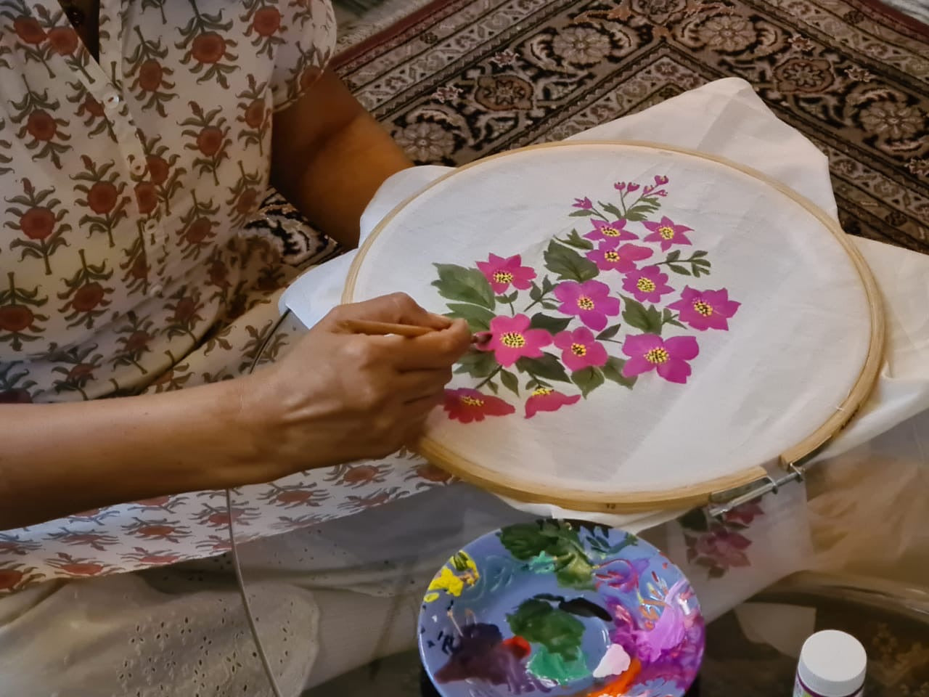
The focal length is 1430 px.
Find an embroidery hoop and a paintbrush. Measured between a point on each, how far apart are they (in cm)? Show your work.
Embroidery hoop: pixel (710, 486), depth ~ 79.1 cm
Paintbrush: pixel (400, 329), depth ~ 82.1 cm
Offset in the image plane ~ 19.4 cm
Depth offset = 82.1 - 79.1 = 3.0 cm
Total distance = sqrt(offset in the image plane**2 + depth offset**2) = sqrt(19.4**2 + 3.0**2) = 19.6 cm
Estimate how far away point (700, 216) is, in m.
0.94
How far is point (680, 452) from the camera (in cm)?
80.9
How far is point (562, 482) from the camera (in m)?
0.80
